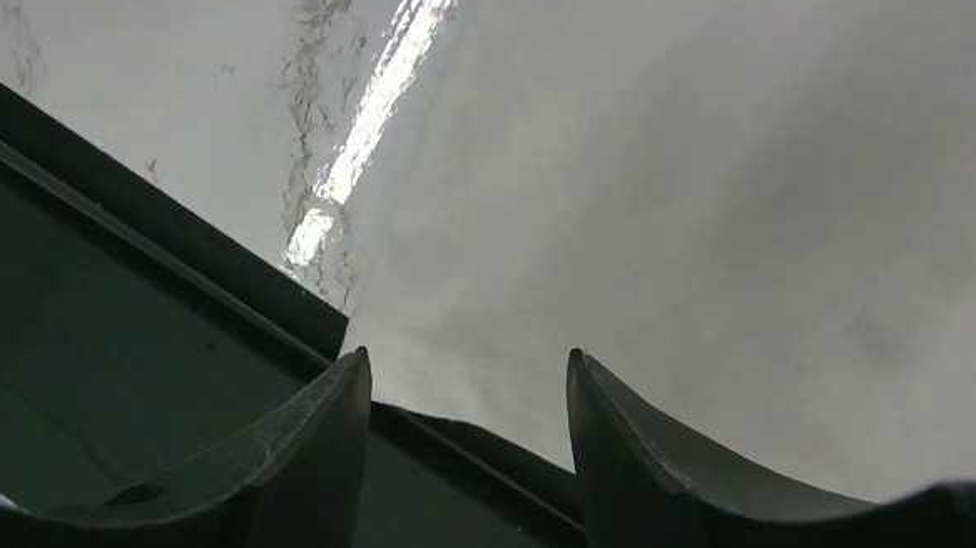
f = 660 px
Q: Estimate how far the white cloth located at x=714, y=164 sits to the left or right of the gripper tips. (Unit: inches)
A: 2.7 inches right
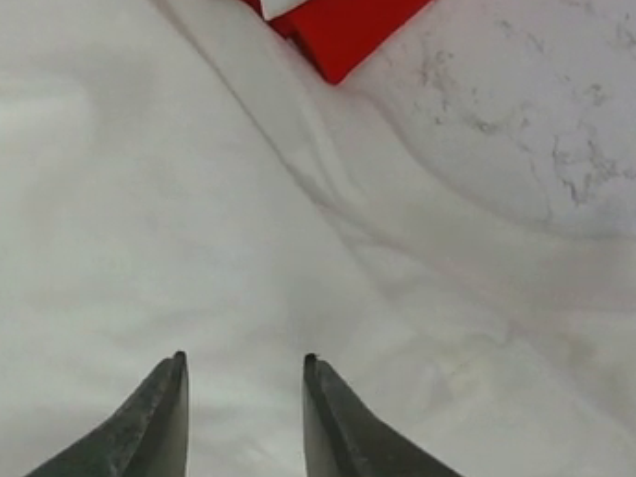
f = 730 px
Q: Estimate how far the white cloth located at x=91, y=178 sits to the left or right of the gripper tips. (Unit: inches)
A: 2.0 inches left
